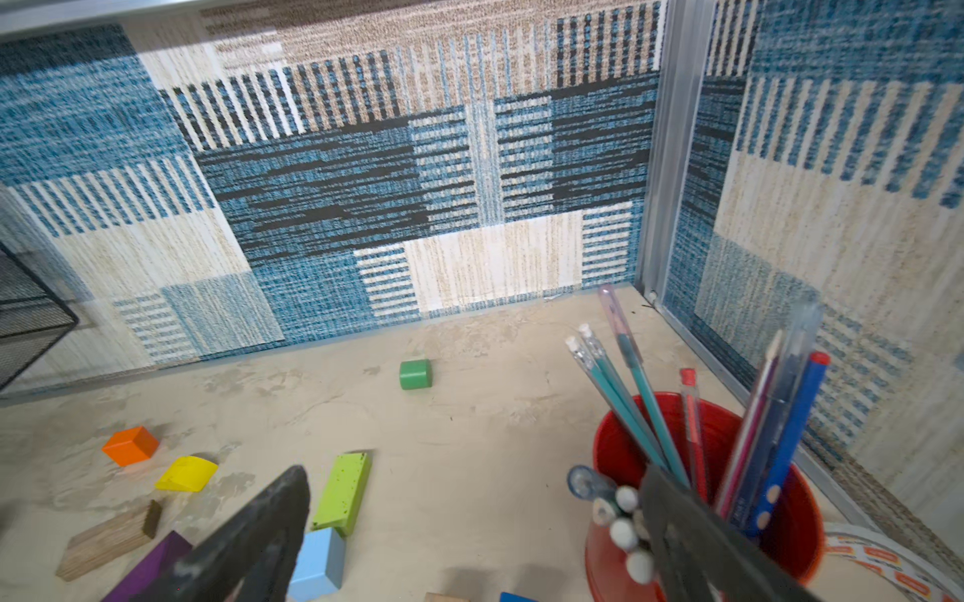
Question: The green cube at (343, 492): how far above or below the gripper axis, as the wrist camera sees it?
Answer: 0.178 m down

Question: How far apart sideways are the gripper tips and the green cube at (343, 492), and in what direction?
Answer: 0.115 m to the left

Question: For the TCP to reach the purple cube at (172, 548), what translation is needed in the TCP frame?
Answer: 0.237 m to the left, then 0.191 m down, then 0.089 m forward

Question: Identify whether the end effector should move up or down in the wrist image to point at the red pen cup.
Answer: down

